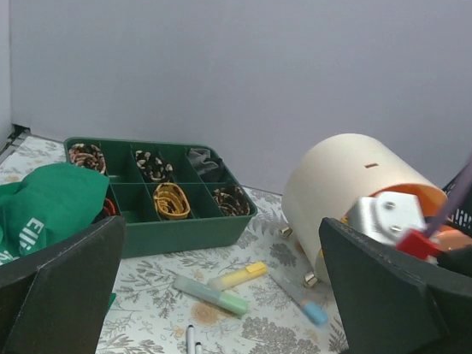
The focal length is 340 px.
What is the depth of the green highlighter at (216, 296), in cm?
52.3
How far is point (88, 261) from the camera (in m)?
0.11
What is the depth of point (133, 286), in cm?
49.5
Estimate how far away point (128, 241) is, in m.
0.50
